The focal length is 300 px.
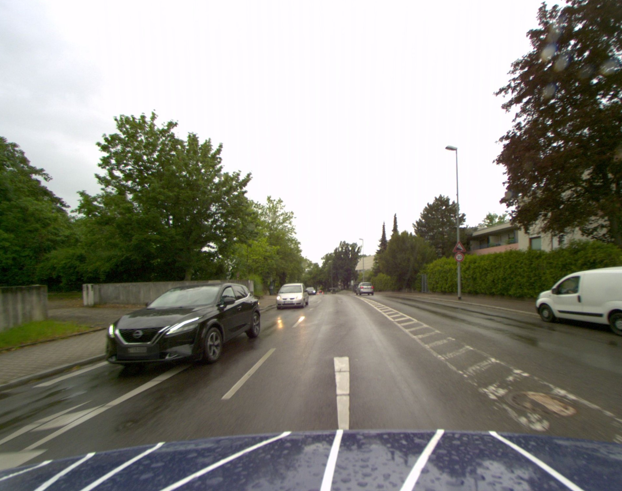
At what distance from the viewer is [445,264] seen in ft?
84.3

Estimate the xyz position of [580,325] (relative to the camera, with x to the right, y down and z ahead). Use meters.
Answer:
(8.58, 2.50, 8.39)

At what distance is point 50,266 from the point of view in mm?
23937

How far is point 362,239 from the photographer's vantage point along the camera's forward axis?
5579cm

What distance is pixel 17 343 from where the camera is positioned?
25.8 ft

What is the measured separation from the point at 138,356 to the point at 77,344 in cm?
509

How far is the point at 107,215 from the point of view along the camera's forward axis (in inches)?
861

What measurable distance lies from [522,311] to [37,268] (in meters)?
33.1

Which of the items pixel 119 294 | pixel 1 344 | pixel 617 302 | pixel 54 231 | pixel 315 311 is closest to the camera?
pixel 617 302

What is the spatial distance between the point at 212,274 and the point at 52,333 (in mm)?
17397

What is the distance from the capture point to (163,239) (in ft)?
63.6

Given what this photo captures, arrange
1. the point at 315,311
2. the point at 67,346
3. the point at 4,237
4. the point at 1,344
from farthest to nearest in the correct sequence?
the point at 4,237 → the point at 315,311 → the point at 67,346 → the point at 1,344

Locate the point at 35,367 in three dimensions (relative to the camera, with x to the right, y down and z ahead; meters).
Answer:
(-5.66, 2.56, 6.55)

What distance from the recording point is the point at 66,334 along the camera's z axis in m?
9.26

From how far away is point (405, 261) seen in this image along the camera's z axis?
3416 cm

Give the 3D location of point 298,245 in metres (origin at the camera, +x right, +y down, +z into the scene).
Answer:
(-1.74, 0.23, 50.66)

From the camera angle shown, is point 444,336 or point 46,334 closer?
point 444,336

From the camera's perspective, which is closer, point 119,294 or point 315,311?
point 315,311

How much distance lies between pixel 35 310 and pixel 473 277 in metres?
22.8

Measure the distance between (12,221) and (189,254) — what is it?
1439 centimetres

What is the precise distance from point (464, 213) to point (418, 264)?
1396 centimetres

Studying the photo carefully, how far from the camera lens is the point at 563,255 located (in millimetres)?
12484
